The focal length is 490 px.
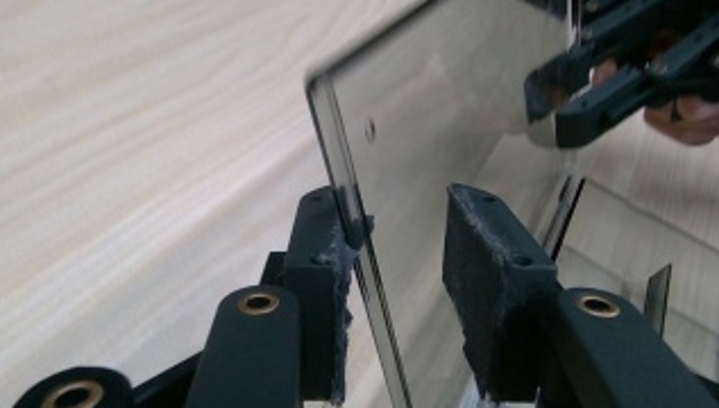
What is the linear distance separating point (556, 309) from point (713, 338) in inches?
9.89

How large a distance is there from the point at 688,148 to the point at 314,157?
1.002 ft

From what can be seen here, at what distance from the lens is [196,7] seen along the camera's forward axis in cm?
35.5

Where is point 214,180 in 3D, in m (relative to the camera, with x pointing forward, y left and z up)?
(0.253, 0.075, 0.012)

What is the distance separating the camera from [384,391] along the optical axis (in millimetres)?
201

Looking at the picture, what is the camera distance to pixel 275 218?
0.246 m

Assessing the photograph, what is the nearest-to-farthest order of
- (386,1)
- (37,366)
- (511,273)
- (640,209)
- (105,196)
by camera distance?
(511,273), (37,366), (105,196), (640,209), (386,1)

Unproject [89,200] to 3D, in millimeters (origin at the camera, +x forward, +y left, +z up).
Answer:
(227, 126, 2)

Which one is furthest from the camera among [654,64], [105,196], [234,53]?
[234,53]

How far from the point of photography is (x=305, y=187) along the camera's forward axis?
0.866 feet

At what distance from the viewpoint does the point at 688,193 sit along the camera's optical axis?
0.346 metres

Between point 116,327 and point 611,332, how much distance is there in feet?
0.607

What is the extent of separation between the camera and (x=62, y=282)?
19.9cm

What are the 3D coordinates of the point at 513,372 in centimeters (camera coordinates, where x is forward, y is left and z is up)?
(7.6, -2.4, -2.6)

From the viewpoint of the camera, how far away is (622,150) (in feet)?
1.188

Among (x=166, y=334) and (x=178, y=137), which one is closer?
(x=166, y=334)

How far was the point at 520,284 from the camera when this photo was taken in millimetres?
70

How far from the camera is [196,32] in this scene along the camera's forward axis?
334 millimetres

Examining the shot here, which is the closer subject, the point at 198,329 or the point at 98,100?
the point at 198,329

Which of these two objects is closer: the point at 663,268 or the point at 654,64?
the point at 654,64

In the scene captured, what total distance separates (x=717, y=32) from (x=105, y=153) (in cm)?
28.9

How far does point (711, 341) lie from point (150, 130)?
0.315m

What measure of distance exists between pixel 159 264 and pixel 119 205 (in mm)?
39
